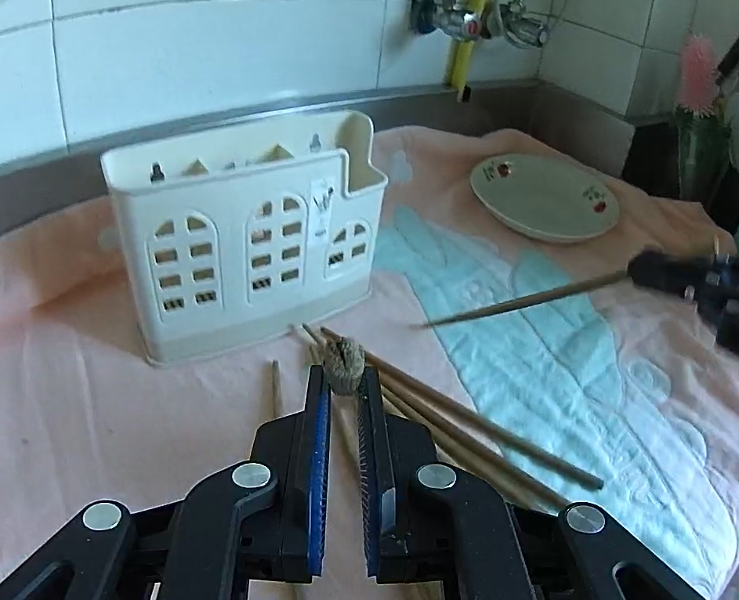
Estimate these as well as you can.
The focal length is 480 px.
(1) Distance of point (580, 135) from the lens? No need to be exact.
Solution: 0.63m
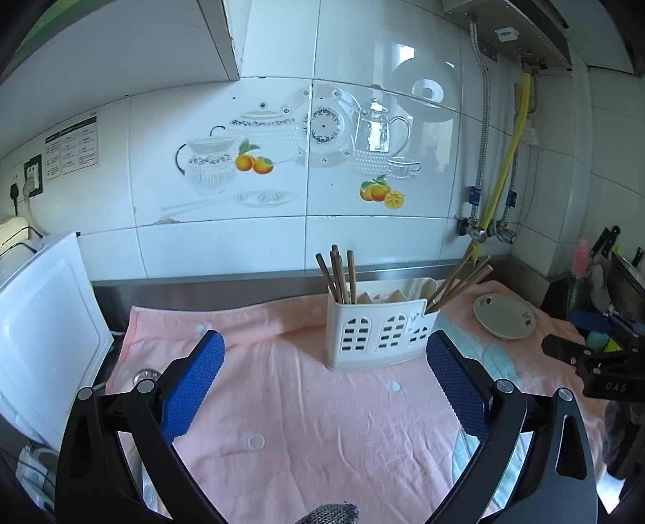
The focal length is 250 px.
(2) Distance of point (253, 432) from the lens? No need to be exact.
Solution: 0.28m
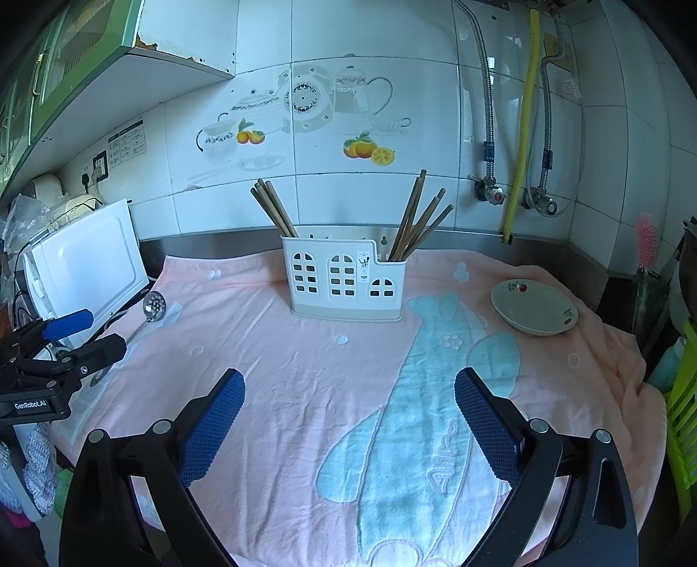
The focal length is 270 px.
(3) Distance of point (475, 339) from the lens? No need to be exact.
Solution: 0.39m
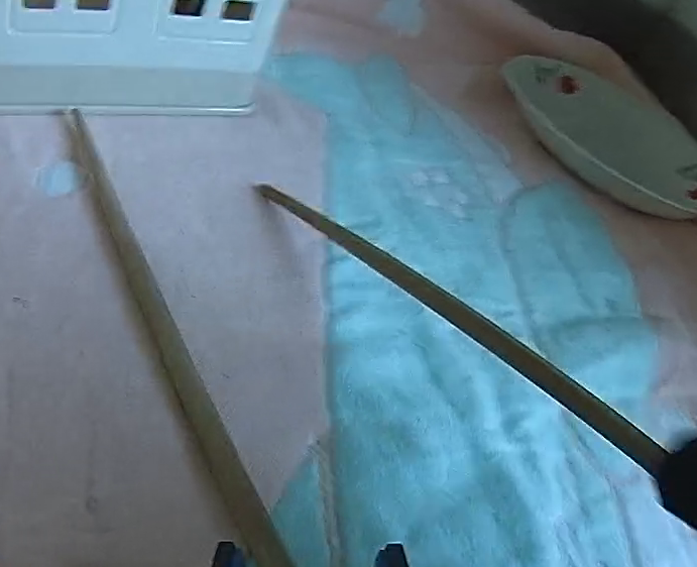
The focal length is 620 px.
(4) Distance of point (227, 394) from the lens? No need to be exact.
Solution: 0.17m
